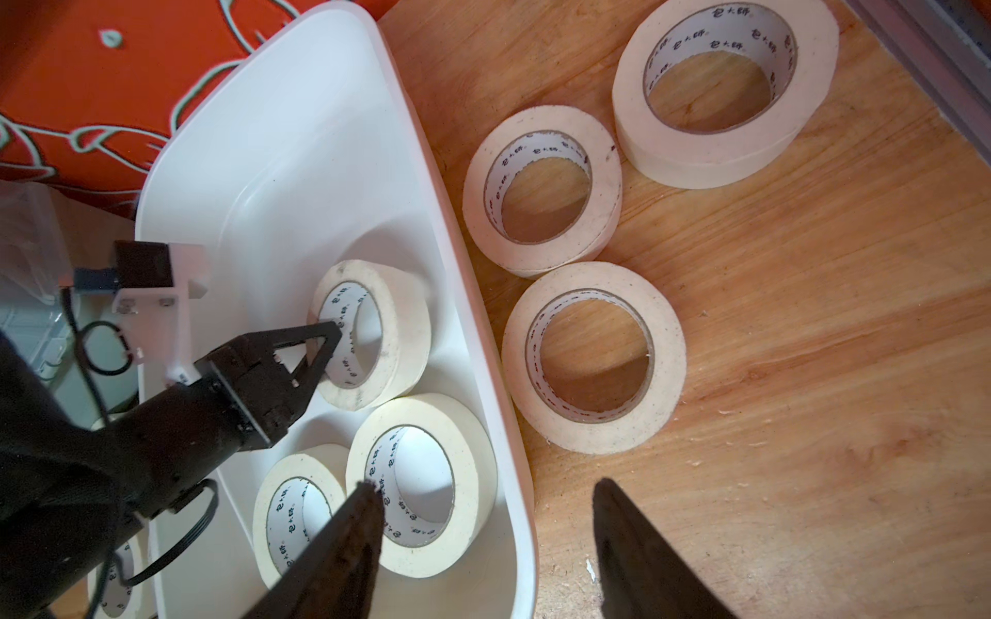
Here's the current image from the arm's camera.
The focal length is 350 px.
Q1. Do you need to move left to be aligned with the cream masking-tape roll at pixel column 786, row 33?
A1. nope

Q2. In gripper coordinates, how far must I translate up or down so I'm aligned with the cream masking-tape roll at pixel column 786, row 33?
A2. Go 5.1 in up.

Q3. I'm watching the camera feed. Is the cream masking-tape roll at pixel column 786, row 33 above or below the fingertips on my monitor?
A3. The cream masking-tape roll at pixel column 786, row 33 appears above the fingertips in the photo.

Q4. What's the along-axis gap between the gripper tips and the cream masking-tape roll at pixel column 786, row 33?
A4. Something like 7.6 in.

